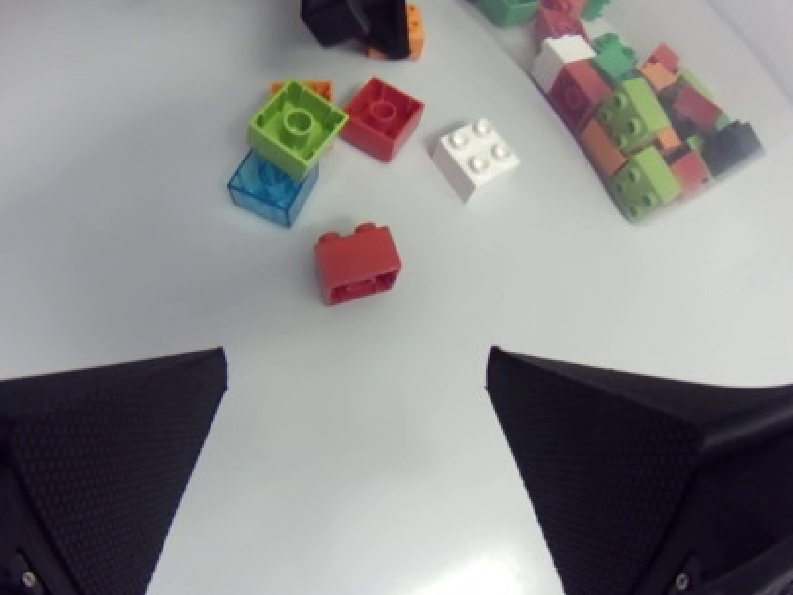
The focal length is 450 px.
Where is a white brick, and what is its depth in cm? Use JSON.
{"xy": [476, 155], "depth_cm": 21.4}
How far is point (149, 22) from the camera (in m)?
0.26
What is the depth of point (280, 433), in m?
0.18
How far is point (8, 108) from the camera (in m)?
0.23
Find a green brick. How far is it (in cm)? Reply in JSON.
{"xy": [296, 122], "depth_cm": 19.1}
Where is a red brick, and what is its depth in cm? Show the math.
Pixel: (355, 259)
Edge pixels: (317, 273), (397, 250)
Span in pixels = sqrt((397 - 317)^2 + (273 - 250)^2) = 83 px
Physical span ≈ 3.3 cm
Depth = focal length * physical span / span in pixels = 450 * 3.3 / 83 = 17.9 cm
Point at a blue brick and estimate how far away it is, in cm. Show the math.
Pixel: (267, 184)
Edge pixels: (236, 169), (306, 200)
Span in pixels = sqrt((306 - 236)^2 + (200 - 169)^2) = 77 px
Physical span ≈ 3.6 cm
Depth = focal length * physical span / span in pixels = 450 * 3.6 / 77 = 21.0 cm
